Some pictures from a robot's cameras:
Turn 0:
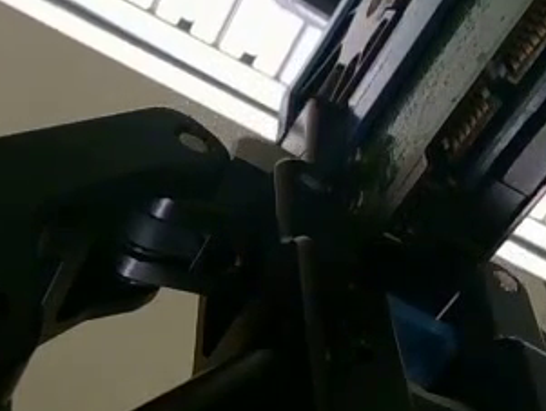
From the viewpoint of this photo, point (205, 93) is forty-four centimetres away.
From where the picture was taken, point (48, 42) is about one hundred twenty-eight centimetres away.
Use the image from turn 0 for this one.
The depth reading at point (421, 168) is twelve centimetres.
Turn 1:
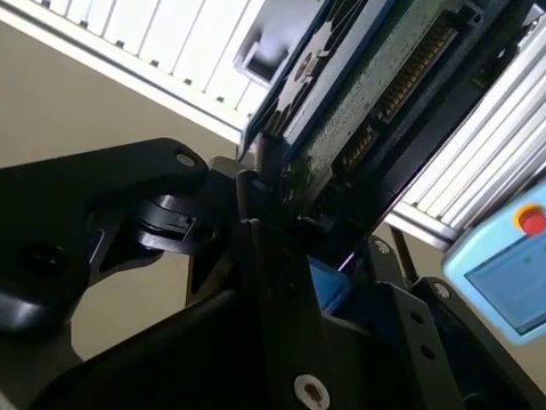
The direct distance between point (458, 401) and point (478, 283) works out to fifty-seven centimetres.
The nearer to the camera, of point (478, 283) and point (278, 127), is point (278, 127).
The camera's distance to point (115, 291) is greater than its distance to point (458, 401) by one hundred sixty-six centimetres.
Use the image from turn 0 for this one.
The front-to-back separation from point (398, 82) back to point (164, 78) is thirty centimetres.
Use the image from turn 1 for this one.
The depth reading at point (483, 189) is fifty-five centimetres.
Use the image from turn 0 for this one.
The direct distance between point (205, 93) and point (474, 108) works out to thirty-four centimetres.
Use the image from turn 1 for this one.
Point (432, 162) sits fifty-four centimetres from the camera.
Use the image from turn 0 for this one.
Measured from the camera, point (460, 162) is twelve centimetres away.
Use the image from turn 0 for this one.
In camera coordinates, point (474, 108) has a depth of eleven centimetres.
